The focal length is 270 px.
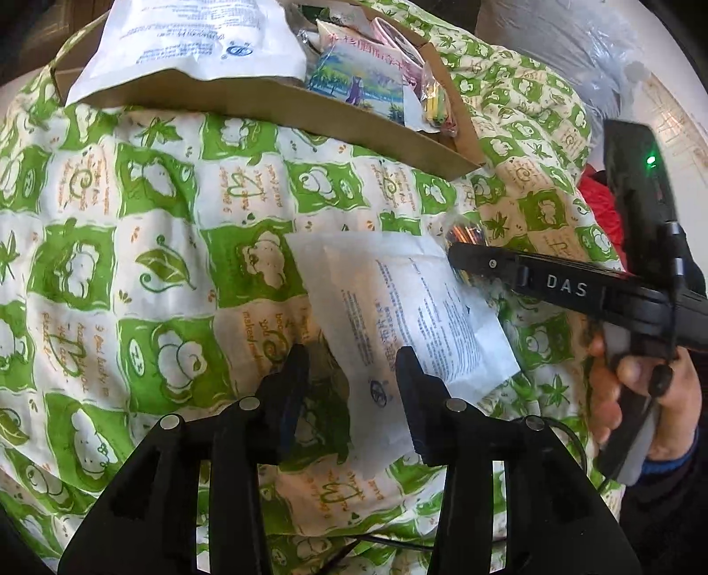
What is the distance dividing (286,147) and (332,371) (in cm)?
12.0

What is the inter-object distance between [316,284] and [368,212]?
55mm

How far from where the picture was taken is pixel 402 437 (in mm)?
119

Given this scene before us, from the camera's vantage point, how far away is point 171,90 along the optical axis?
84 mm

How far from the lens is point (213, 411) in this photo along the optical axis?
94mm

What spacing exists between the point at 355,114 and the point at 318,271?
0.090m

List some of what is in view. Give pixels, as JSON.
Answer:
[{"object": "flat white printed packet", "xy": [398, 309]}]

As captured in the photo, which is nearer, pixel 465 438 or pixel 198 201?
pixel 465 438

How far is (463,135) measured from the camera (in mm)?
186

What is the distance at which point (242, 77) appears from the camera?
0.091 meters

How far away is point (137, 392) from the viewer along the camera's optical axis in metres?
0.079

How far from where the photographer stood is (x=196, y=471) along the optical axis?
60 mm

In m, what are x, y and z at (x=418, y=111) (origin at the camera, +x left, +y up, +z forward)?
(-0.054, 0.136, 0.171)

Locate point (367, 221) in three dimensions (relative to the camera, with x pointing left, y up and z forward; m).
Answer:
(-0.011, 0.038, 0.149)

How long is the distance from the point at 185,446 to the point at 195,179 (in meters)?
0.112

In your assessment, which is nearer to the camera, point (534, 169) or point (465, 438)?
point (465, 438)

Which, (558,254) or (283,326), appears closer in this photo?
(283,326)

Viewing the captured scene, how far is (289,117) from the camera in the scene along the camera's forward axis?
0.406 ft
